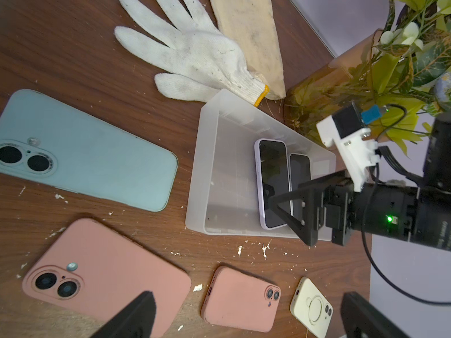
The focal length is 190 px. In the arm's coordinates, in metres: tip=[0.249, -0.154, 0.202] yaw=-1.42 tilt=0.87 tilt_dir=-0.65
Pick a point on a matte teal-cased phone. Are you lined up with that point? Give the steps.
Matte teal-cased phone: pixel (89, 160)
Going straight down, the gripper lands at: (146, 237)
Offset right in the picture ≈ -0.060 m
Offset up in the picture ≈ 0.081 m
Picture right, in the arm's axes = (cos(yaw), sin(yaw)) = (cos(-1.42), sin(-1.42)) = (0.150, -0.989)
Picture up, in the arm's axes = (-sin(yaw), cos(yaw)) = (0.989, 0.150)
Move = offset right × picture right + offset up × picture up = -0.060 × (0.150, -0.989) + 0.081 × (0.989, 0.150) = (0.071, 0.071) m
Target = tip + move = (0.249, -0.154) + (0.071, 0.071) = (0.320, -0.083) m
Length of the move = √(0.071² + 0.071²) = 0.100 m
Lined up (within 0.02 m)? 0.100 ≥ 0.02, so no
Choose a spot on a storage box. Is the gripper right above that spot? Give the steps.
Storage box: pixel (201, 166)
Going straight down, the gripper lands at: (146, 237)
Offset right in the picture ≈ 0.058 m
Offset up in the picture ≈ 0.085 m
Picture right, in the arm's axes = (cos(yaw), sin(yaw)) = (cos(-1.42), sin(-1.42)) = (0.150, -0.989)
Picture up, in the arm's axes = (-sin(yaw), cos(yaw)) = (0.989, 0.150)
Move = offset right × picture right + offset up × picture up = 0.058 × (0.150, -0.989) + 0.085 × (0.989, 0.150) = (0.093, -0.045) m
Target = tip + move = (0.249, -0.154) + (0.093, -0.045) = (0.342, -0.199) m
Length of the move = √(0.093² + (-0.045)²) = 0.103 m
Lined up (within 0.02 m)? 0.103 ≥ 0.02, so no
